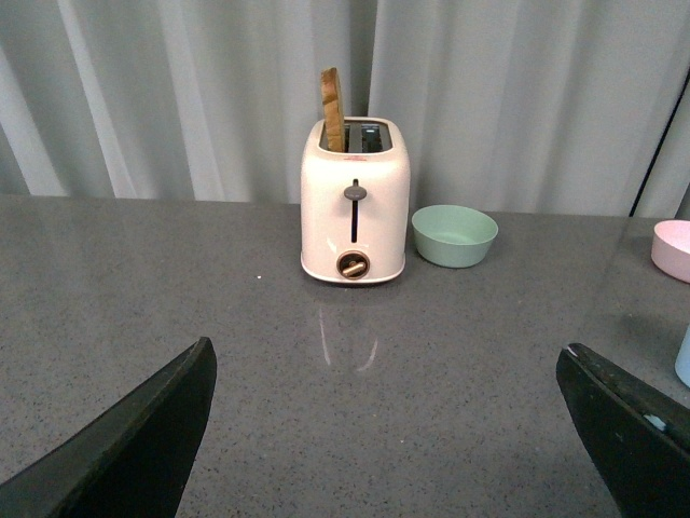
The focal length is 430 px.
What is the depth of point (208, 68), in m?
0.636
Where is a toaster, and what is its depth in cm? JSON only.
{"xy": [356, 189], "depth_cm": 45.4}
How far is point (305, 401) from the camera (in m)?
0.393
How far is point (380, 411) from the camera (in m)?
0.386
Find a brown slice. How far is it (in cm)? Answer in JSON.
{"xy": [331, 99], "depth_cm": 49.5}
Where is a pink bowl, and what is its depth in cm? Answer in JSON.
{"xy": [672, 234], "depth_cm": 63.2}
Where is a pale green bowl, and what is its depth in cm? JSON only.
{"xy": [454, 234], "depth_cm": 66.8}
